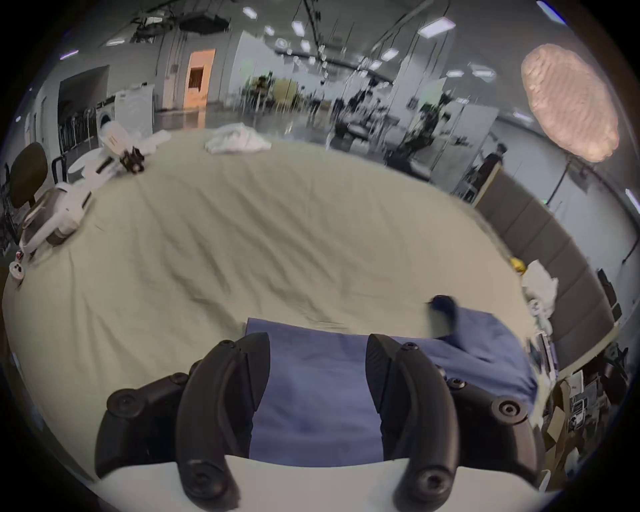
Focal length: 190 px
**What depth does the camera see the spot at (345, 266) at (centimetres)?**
29.2 cm.

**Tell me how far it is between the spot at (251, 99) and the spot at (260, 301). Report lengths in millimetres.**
Approximately 6305 mm.

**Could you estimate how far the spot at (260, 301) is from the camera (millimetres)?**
214 mm, roughly.

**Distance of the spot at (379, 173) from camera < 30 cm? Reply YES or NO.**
NO.

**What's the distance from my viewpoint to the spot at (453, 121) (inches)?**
About 87.1 in from the camera.

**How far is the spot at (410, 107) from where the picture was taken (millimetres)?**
3831 mm from the camera.

